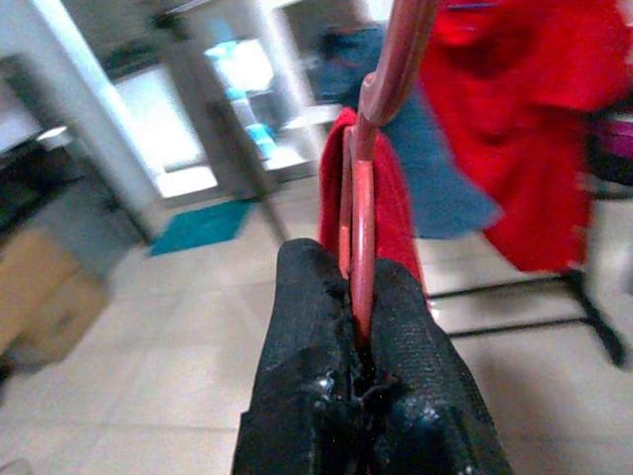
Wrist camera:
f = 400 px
> From the viewpoint of this shot, is the point at (546, 385) under 0.36 m away?
No
> is the point at (541, 258) closer than 1.9 m to the camera
Yes
> What's the straight distance from the point at (398, 335) over to the point at (546, 385)?
1.003 m
> Depth check: which is nearer the camera, the point at (579, 313) or the point at (549, 408)?
The point at (549, 408)
> How far off is the point at (513, 248) from the point at (541, 258)?
0.060 m
> How far is the point at (579, 313) to the point at (549, 408)?
0.276 m
